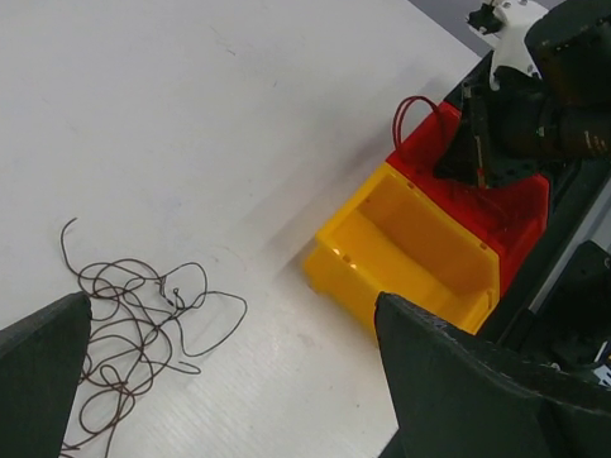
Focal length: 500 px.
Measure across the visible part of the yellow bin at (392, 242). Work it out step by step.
Physical size ≈ 12.8 cm
Edges: (363, 322), (449, 218)
Apparent size = √((449 - 363)² + (322 - 218)²) = 135 px
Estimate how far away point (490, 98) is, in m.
0.419
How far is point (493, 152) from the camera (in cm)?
43.0
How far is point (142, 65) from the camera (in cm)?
57.2
